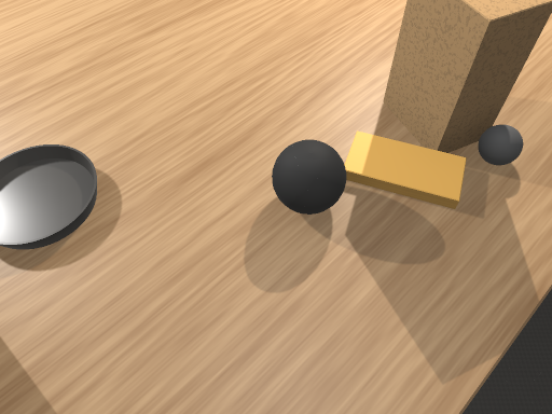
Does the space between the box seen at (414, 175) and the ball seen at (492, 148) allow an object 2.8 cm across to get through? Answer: nope
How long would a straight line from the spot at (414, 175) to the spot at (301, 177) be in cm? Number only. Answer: 12.5
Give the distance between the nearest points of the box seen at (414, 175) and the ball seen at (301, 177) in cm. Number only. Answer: 1.4
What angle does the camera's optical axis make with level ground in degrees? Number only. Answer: 54
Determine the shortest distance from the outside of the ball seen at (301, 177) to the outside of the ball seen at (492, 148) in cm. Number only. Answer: 14.4
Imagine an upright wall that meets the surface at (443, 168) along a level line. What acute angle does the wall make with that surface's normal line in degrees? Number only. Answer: 0
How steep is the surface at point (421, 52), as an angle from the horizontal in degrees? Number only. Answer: 90
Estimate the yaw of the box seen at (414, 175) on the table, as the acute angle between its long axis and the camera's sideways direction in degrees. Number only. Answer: 20
